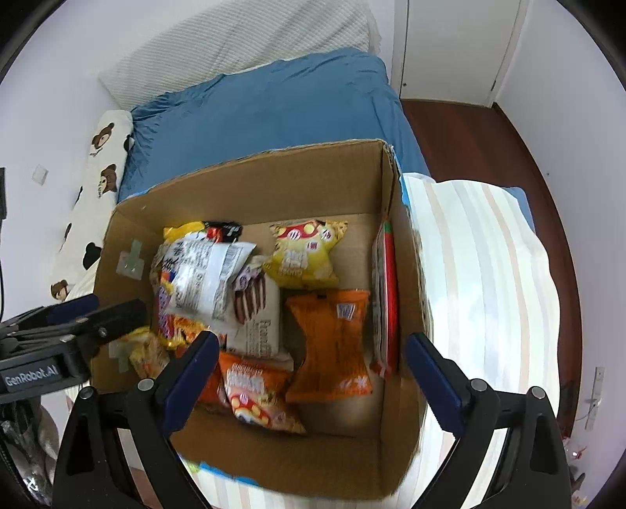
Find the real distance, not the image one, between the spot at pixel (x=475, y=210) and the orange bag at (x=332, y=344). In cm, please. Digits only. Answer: 21.7
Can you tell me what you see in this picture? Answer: Your open gripper is in front of a cardboard box of colourful snack packets, which sits on a bed in a room with white walls.
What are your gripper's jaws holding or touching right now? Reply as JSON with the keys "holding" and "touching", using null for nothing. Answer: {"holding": null, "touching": null}
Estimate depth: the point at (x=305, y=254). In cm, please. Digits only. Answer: 22.1
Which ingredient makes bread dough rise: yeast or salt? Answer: Yeast
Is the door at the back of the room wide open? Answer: No, the door looks shut.
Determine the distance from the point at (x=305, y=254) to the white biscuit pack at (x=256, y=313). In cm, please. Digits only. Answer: 7.7
